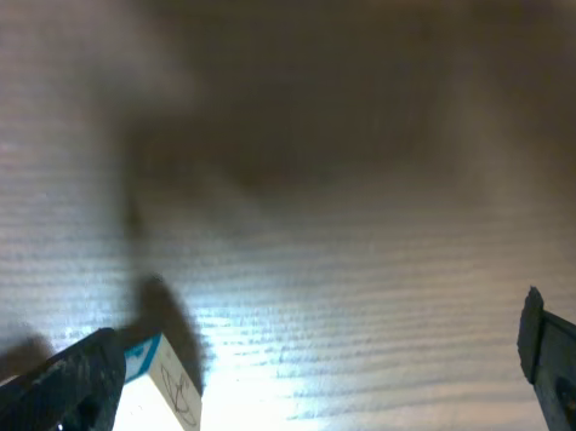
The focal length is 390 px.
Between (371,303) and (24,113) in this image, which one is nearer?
(24,113)

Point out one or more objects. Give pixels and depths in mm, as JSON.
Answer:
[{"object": "blue-edged block", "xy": [161, 384], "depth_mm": 119}]

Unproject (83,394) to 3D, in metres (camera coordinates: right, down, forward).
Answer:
(-0.041, 0.036, 0.081)

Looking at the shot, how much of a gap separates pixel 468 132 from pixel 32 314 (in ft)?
0.554

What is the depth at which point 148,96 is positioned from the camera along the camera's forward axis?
133 millimetres

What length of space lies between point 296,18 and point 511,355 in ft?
0.530

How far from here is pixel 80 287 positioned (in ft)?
0.444

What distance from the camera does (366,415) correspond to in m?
0.155

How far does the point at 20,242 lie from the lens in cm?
13.1

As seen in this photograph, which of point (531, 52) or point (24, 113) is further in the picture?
point (531, 52)

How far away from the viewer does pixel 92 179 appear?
0.133 m

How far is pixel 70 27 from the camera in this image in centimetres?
12.7

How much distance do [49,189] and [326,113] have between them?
3.77 inches

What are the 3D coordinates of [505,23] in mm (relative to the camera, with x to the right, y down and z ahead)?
(86, -76, 148)

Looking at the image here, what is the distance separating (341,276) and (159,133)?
8.2 cm

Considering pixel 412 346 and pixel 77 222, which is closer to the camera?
pixel 77 222

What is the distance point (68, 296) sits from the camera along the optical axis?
135 mm

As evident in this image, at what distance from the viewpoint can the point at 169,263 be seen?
0.139 m
